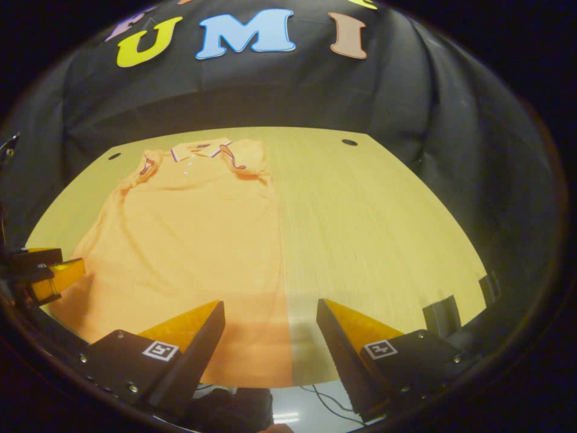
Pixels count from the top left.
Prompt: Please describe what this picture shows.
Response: The picture shows a wide-angle view from a gripper with black and orange fingers, facing an orange collared shirt spread on a light wooden table, with colourful letters on a black backdrop behind it.

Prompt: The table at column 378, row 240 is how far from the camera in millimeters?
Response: 269 mm

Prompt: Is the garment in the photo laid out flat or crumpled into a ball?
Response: The garment is laid out flat.

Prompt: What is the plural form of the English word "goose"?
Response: The plural form of "goose" is "geese".

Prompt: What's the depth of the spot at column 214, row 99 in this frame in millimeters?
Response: 525 mm

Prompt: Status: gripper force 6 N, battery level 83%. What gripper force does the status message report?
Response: The reported gripper force is 6 N.

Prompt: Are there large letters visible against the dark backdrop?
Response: Yes, large colourful letters are visible against the dark backdrop.

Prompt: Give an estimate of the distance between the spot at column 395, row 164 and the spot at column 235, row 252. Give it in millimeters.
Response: 521 mm

